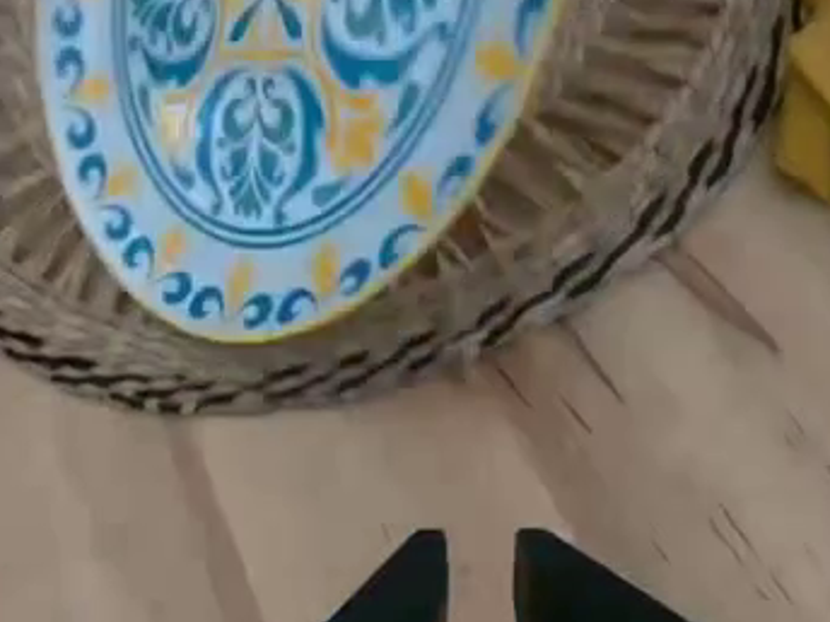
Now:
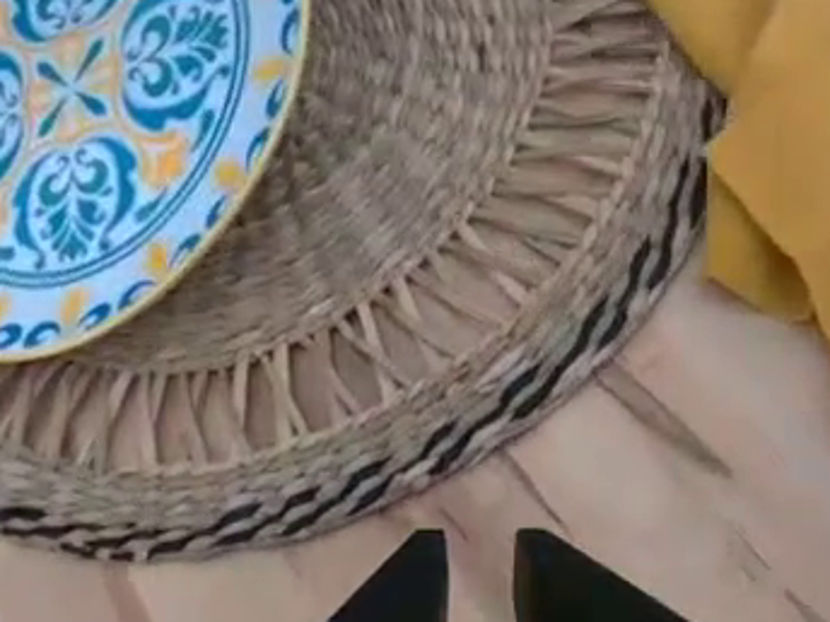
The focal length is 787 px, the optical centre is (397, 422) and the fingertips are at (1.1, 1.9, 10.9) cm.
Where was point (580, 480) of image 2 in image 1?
[636, 352]
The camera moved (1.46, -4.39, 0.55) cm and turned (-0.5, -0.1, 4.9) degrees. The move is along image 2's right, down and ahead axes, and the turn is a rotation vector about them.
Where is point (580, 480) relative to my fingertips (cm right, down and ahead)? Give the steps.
Same point in image 1: (636, 352)
Lens distortion: small
Without the rotation = (636, 352) rotated by (0.5, 0.1, -4.9) degrees = (631, 325)
Shift in y = 325 − 480 = -155 px
Pixels from centre = 325 − 422 = -97 px
Depth = (focal length × move down − pixels from centre × move ahead) / shift = (787 × (-4.39) − (-97) × 0.55) / (-155) = (-3454.93 − (-53.35)) / (-155) = -3401.58 / (-155) = 21.9 cm
Right of the camera = (x − centre x) × depth / focal length = (580 − 397) × 21.9 / 787 = 5.1 cm
Down from the camera = (y − centre y) × depth / focal length = (480 − 422) × 21.9 / 787 = 1.6 cm
Offset = (right, down, depth) − fingertips = (5.1, 1.6, 21.9) − (1.1, 1.9, 10.9) = (4.0, -0.3, 11.0) cm
Between the fingers? no
